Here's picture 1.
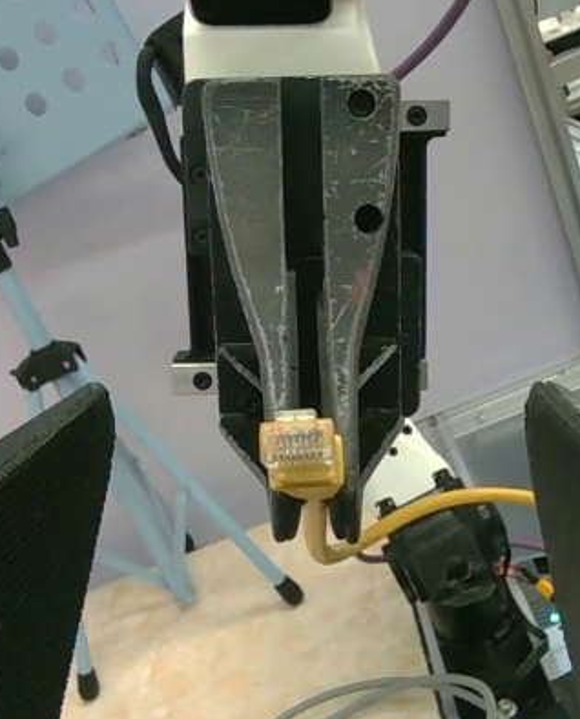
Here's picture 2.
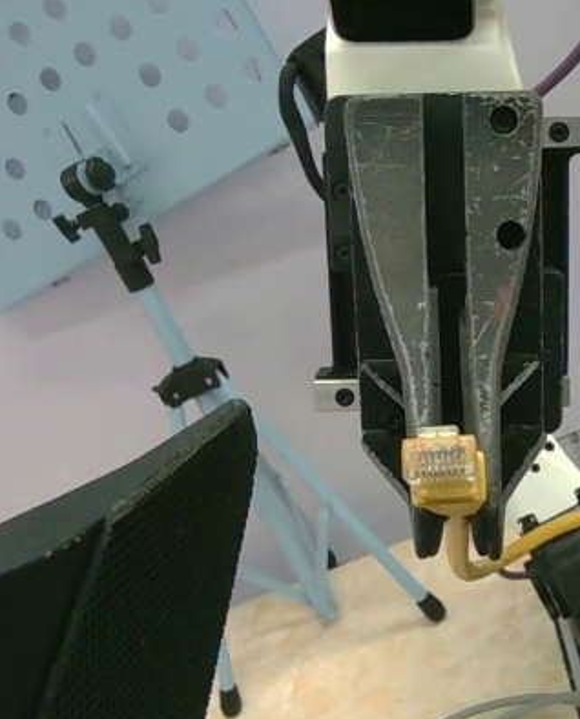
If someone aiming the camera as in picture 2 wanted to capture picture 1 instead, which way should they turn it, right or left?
Right
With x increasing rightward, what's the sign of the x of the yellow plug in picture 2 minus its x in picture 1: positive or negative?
Positive
